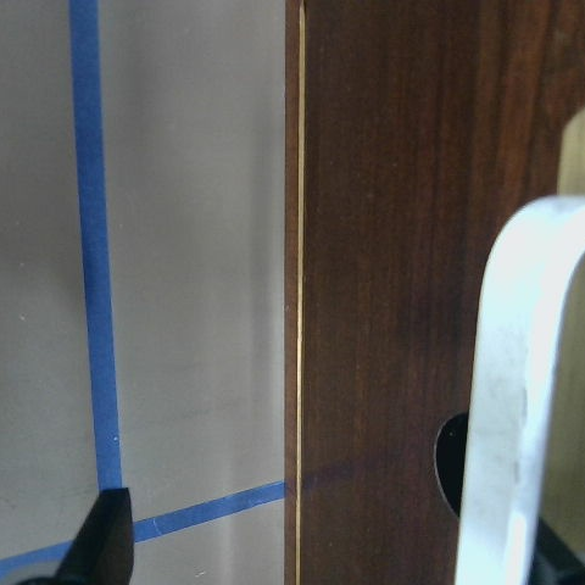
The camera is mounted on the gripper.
For the fingers to point straight at the bent metal handle @ (540, 246), how much horizontal and vertical travel is needed?
40 millimeters to the right, 72 millimeters up.
Say the depth of the bent metal handle @ (540, 246).
About 104 millimeters.
